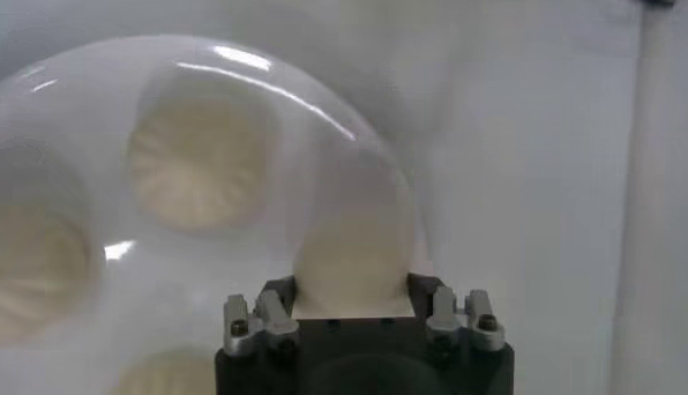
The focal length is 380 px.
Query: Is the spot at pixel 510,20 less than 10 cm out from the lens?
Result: No.
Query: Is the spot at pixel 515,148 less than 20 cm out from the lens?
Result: No.
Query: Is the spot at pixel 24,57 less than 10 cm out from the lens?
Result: No.
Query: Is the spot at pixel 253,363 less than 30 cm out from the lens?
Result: Yes.
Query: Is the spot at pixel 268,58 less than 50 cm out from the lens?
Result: Yes.
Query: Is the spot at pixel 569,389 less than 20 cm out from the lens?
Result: No.
